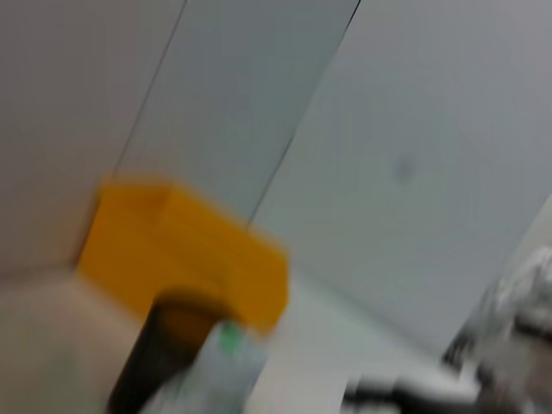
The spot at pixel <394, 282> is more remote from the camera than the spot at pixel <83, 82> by 393 mm.
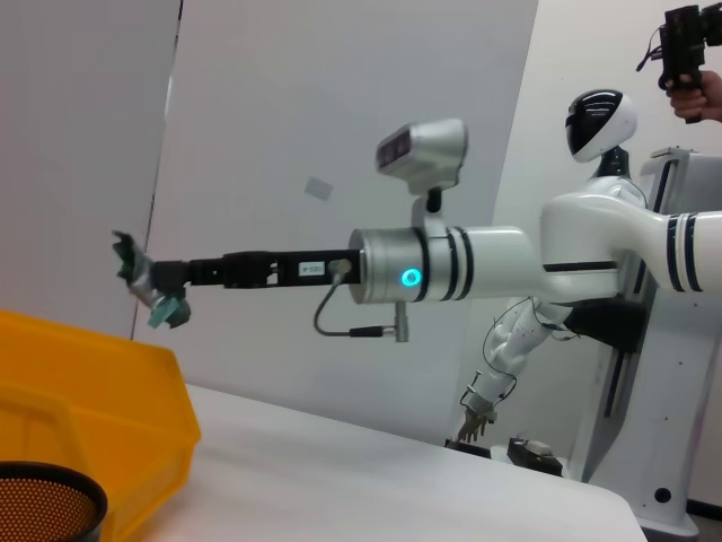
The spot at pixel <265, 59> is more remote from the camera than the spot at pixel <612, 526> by 135 mm.
